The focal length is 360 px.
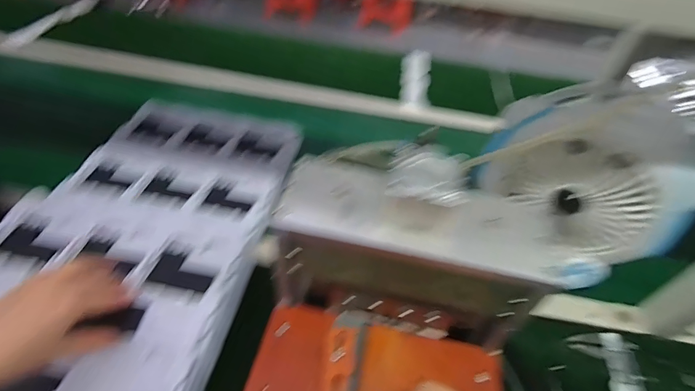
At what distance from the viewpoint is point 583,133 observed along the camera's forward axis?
0.455 m

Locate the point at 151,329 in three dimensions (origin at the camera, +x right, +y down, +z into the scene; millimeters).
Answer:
(-215, 146, 398)

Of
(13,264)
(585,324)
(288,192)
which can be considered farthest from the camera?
(585,324)

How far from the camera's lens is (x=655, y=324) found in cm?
50.1

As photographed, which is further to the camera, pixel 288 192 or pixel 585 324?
pixel 585 324

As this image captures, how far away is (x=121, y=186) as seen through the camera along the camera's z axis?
58.5cm

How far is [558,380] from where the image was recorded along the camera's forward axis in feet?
1.518

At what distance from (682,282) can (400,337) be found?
0.400 meters

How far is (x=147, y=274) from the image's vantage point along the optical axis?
444mm

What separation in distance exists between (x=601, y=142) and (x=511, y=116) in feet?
0.370

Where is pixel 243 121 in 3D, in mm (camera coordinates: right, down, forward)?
(-210, -150, 733)

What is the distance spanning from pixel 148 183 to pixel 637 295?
2.579 feet

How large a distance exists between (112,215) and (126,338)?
0.673 feet

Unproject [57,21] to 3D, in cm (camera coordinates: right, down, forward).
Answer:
(-77.9, -46.8, 97.5)

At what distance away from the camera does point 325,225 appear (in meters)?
0.297

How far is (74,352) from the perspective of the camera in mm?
342

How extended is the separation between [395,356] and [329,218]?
0.157 meters

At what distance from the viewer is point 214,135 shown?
0.704 metres

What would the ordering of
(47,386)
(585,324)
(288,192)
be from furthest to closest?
(585,324) → (47,386) → (288,192)

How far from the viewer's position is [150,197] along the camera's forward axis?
568 mm

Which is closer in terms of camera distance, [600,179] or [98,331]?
[98,331]

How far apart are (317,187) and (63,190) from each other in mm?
471

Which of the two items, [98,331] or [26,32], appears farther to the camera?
[26,32]
